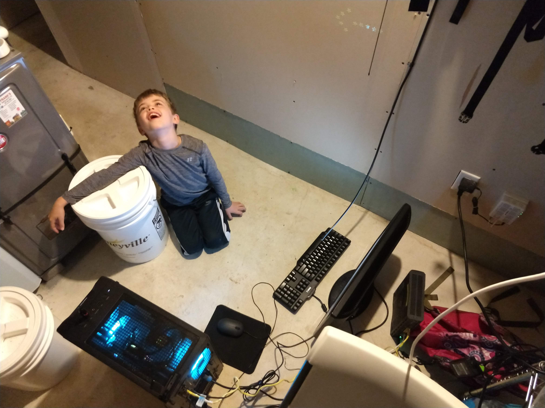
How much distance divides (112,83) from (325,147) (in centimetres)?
156

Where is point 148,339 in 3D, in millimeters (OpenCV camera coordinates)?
(-359, 392, 964)

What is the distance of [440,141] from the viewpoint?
1206 millimetres

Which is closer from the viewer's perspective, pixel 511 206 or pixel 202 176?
pixel 511 206

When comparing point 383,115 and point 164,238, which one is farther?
point 164,238

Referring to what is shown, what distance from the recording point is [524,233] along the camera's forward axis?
50.3 inches

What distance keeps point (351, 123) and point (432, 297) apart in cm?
80

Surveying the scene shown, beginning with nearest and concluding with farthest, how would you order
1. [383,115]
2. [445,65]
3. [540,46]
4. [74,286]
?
[540,46], [445,65], [383,115], [74,286]

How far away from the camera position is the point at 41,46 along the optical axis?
2.49m

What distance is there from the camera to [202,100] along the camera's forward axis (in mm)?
1803

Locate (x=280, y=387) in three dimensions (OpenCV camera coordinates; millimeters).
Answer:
(30, 697, 1264)

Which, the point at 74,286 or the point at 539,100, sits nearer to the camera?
the point at 539,100

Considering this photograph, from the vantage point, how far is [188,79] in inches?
68.4

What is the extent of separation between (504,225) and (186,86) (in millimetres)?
1620

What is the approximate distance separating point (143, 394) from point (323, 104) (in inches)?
52.1

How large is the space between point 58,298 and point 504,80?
1842mm

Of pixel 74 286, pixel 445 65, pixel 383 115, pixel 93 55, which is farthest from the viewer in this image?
pixel 93 55

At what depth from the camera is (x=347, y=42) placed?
1129 millimetres

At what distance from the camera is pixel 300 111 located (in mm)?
1466

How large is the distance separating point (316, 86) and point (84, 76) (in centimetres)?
183

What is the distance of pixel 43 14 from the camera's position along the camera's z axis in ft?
6.64

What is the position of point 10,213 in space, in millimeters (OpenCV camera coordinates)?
(-932, 34, 1184)

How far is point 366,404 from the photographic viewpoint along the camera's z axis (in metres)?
0.66
